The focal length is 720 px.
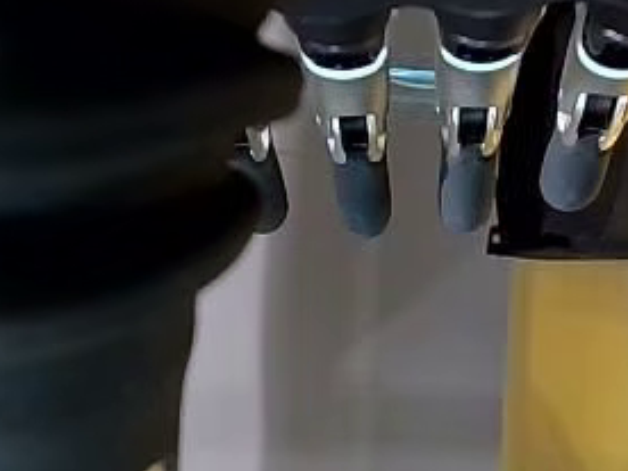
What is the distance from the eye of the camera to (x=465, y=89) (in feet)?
0.496

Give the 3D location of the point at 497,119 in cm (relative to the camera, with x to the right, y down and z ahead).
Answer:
(4.1, -2.6, 16.0)

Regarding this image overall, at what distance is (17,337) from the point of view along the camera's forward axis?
55mm

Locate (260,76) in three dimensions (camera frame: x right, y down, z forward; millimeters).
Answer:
(-4, -13, 63)

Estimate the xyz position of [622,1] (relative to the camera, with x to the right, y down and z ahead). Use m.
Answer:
(0.038, -0.029, 0.088)

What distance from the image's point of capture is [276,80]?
0.065m

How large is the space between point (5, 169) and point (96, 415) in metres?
0.021

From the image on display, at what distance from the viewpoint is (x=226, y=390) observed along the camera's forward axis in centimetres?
60.0

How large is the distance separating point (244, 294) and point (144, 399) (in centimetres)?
53.7

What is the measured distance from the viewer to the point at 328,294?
59.1cm

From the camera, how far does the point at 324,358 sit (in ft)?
1.941

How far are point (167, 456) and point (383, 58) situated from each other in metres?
0.103

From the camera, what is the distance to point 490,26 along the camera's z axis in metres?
0.130

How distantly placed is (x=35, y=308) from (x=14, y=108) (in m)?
0.014

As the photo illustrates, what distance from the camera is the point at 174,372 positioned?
6.5 cm

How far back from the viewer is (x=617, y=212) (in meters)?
0.186

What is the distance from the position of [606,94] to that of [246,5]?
3.71 inches
